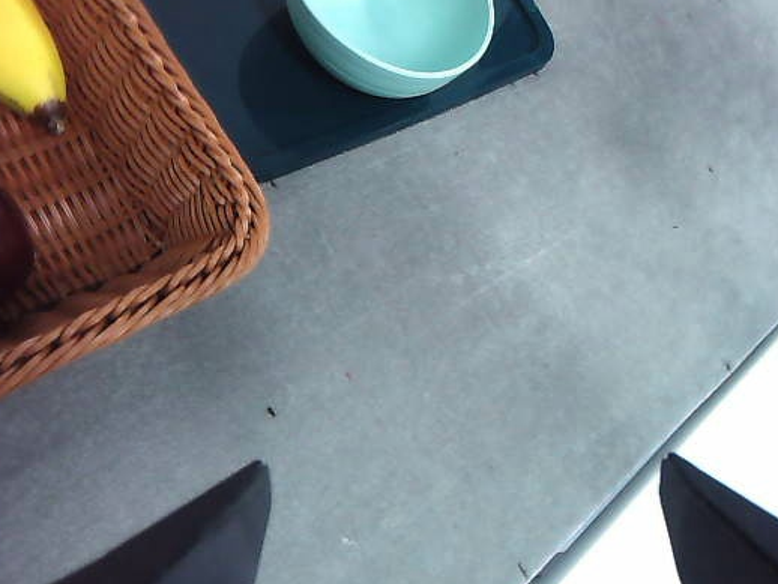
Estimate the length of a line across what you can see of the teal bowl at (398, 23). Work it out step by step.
Real size ≈ 11.3 cm
Opposite edges: (295, 24), (493, 24)
Size in pixels = 493 - 295 = 198 px
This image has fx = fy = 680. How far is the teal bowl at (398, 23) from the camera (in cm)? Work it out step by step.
Distance = focal length * real size / size in pixels = 680 * 11.3 / 198 = 38.8 cm
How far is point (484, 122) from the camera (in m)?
0.450
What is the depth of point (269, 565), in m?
0.312
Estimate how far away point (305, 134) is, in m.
0.381
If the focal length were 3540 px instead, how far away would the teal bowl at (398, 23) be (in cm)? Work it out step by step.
Distance = focal length * real size / size in pixels = 3540 * 11.3 / 198 = 202.0 cm
